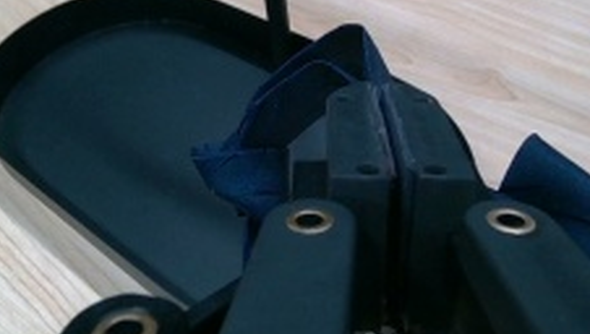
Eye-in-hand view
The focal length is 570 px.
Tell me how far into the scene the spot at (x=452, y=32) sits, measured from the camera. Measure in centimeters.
roughly 36.1 centimeters
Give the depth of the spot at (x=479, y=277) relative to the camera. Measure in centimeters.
roughly 6.8 centimeters
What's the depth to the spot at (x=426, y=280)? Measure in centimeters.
roughly 8.2 centimeters
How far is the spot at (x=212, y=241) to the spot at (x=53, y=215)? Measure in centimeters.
roughly 8.7 centimeters
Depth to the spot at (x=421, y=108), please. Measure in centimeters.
roughly 9.9 centimeters
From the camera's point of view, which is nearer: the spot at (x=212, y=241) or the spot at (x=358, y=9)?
the spot at (x=212, y=241)
